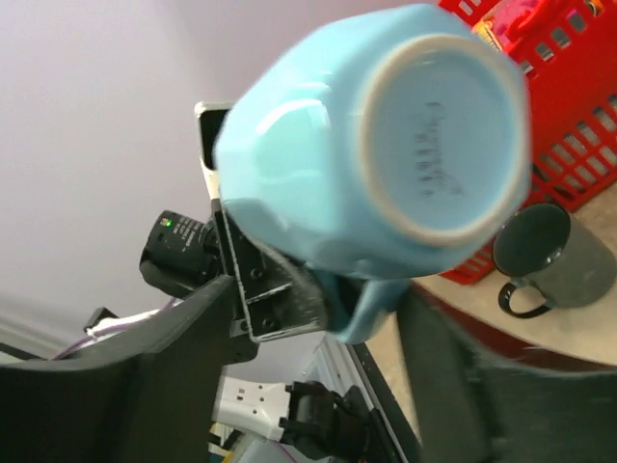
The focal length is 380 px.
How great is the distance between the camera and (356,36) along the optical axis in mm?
82

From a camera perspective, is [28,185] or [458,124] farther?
[28,185]

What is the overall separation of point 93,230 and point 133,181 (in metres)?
0.12

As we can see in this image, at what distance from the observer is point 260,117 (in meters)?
0.10

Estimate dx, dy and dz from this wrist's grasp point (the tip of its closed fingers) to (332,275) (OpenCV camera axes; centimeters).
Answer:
(0.8, -0.1, 1.7)

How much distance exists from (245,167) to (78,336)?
2.617 feet

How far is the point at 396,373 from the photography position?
0.60 m

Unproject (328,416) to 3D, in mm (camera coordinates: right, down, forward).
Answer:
(17, 248, 524)

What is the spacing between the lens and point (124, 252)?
2.327ft

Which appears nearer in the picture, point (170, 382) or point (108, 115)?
point (170, 382)

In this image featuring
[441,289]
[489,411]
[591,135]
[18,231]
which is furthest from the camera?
[18,231]

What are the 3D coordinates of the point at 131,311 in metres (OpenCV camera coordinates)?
(-0.363, 0.145, 0.741)

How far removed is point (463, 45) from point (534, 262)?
1.278 ft

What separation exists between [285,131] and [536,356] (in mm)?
70

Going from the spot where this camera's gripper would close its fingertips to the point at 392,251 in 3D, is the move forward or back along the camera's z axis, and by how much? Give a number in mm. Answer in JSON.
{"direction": "back", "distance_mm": 63}

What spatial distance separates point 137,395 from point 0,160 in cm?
77.1

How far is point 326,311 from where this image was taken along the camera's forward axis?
0.526 feet

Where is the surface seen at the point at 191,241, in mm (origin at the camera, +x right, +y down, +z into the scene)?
(-96, 3, 293)

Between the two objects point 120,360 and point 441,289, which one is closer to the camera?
point 120,360

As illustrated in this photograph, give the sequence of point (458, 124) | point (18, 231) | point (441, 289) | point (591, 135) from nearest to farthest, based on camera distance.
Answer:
point (458, 124)
point (591, 135)
point (441, 289)
point (18, 231)

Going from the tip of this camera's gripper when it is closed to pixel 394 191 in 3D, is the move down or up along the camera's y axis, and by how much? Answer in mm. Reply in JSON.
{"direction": "up", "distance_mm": 28}

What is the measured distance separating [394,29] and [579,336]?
42.8cm

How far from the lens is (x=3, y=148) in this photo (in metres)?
0.63

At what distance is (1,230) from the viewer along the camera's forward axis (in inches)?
26.02

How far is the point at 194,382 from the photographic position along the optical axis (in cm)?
9.4

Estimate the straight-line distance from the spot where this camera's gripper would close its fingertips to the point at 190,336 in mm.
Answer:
65

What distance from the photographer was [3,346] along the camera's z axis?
2.272 feet
